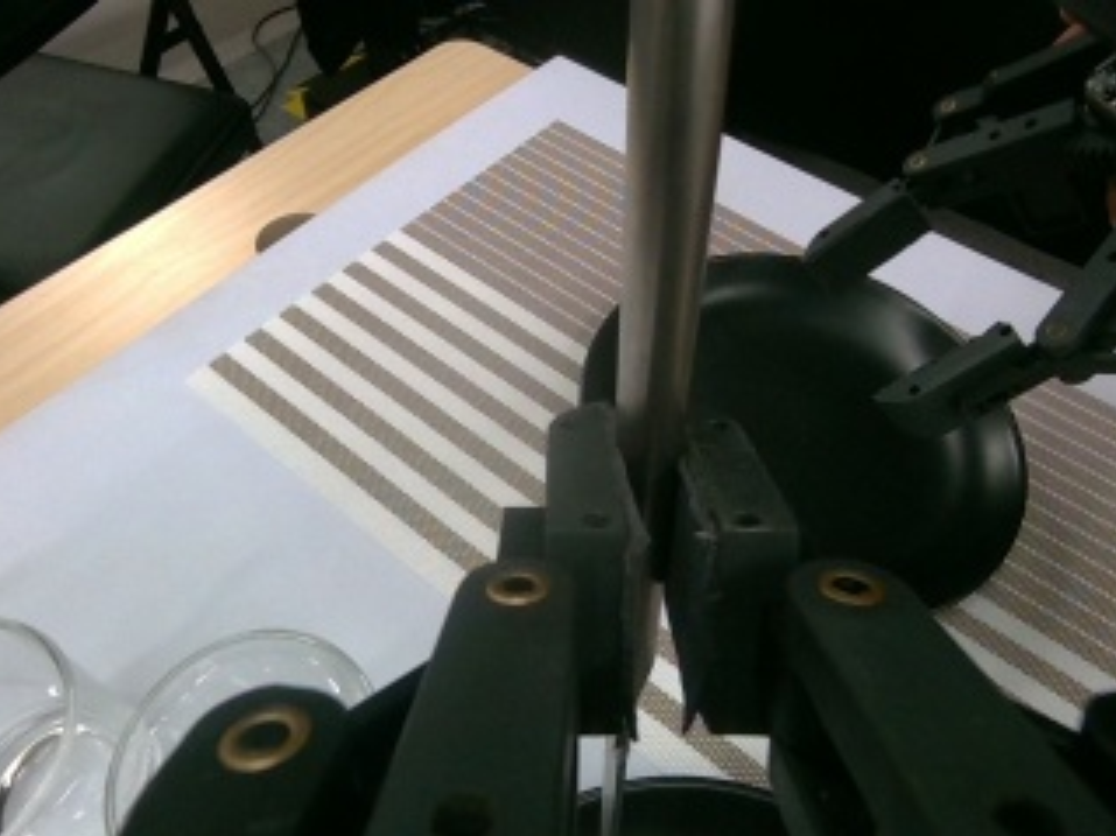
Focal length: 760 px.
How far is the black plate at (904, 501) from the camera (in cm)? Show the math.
True size ≈ 20.0 cm
Opposite edges: (738, 257), (981, 578)
Apparent size = √((981 − 738)² + (578 − 257)²) = 403 px
Depth = focal length × true size / apparent size = 760 × 20.0 / 403 = 37.7 cm
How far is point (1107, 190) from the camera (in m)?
0.234
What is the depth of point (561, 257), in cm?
44.6
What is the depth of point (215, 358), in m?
0.389
